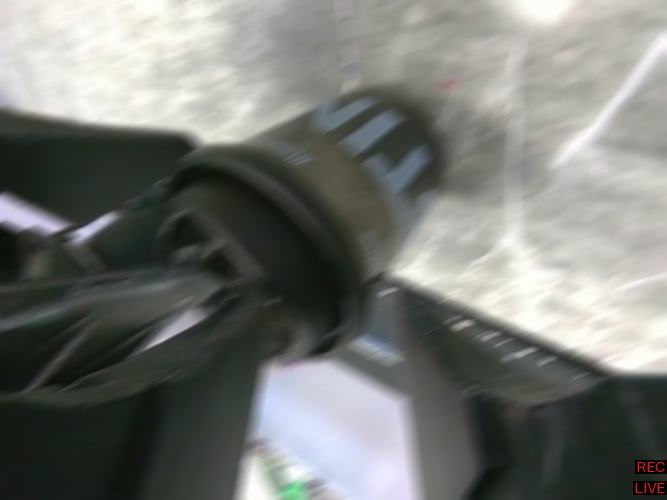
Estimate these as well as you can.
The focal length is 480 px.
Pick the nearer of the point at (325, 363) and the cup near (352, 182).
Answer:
The cup near (352, 182).
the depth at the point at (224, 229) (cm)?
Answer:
Roughly 14.7 centimeters.
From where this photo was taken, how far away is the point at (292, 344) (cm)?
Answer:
Roughly 16.6 centimeters.
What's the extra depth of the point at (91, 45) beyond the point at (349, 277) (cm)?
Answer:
Roughly 20.3 centimeters.
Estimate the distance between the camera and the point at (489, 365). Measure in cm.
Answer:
Roughly 8.5 centimeters.
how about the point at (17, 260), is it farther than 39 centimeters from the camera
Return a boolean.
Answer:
False
